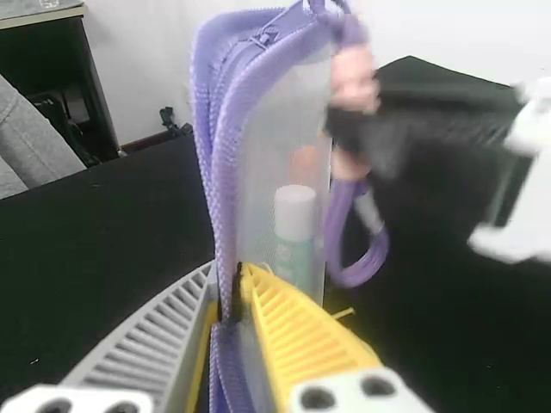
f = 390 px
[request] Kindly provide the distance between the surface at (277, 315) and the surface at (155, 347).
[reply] 32 mm
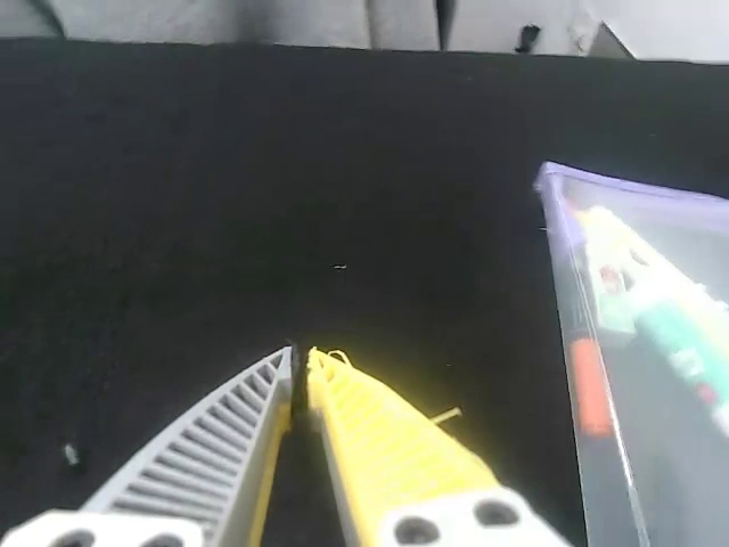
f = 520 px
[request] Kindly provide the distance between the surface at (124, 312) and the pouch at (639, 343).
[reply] 236 mm
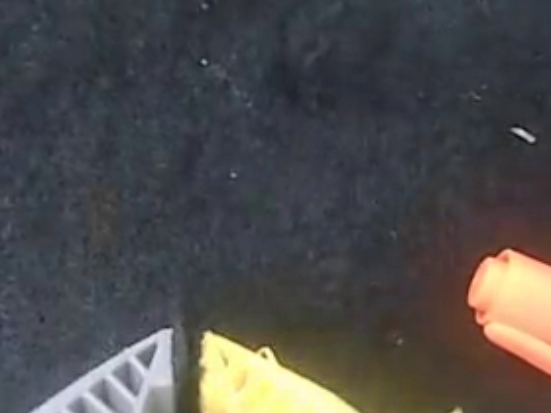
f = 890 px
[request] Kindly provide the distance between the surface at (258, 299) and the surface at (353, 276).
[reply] 15 mm
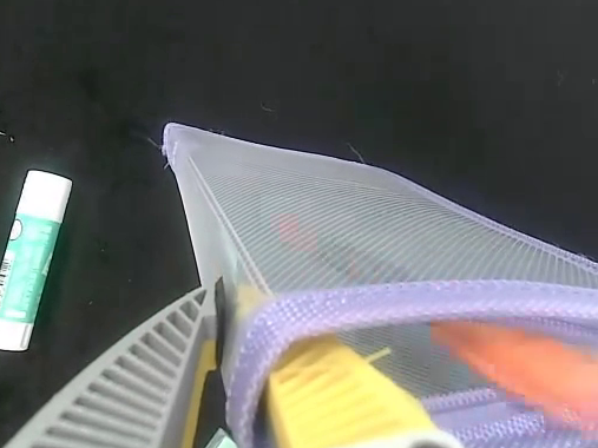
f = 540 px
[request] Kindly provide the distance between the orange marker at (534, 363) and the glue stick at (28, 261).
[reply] 214 mm
